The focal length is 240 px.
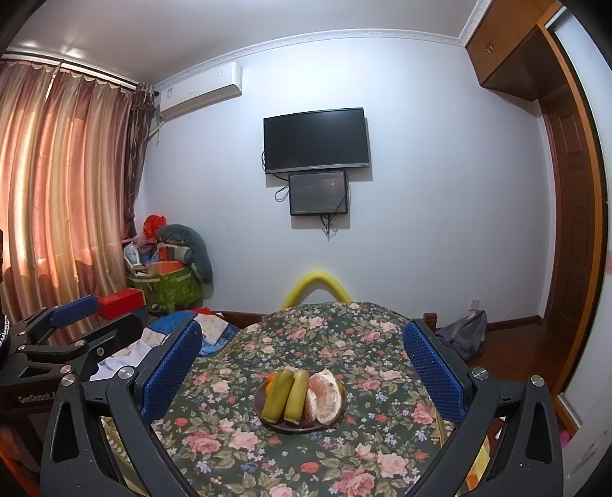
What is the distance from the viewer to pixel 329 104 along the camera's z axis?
1.537 metres

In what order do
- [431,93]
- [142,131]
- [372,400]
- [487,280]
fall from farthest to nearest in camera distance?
[142,131]
[487,280]
[431,93]
[372,400]

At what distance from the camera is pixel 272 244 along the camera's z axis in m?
1.769

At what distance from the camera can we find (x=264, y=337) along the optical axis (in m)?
0.804

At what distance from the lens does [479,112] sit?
1292 mm

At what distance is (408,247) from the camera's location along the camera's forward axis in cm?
158.2

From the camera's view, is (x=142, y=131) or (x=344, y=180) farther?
(x=142, y=131)

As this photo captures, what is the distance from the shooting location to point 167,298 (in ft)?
4.954

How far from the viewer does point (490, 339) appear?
1.411 meters

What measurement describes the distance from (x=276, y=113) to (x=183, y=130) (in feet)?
2.957

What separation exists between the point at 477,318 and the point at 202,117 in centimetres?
268.0

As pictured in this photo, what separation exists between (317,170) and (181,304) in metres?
1.392

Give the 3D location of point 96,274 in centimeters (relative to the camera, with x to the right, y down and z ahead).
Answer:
(-159.7, 18.2, 132.1)

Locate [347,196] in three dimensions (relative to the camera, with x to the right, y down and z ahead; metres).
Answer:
(0.273, -0.342, 1.550)

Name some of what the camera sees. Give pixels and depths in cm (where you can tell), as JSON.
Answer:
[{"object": "dark round plate", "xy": [259, 407]}, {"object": "grey bag", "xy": [464, 336], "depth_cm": 121.7}]

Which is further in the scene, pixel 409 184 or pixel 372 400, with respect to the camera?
pixel 409 184

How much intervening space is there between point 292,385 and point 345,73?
1.948 meters
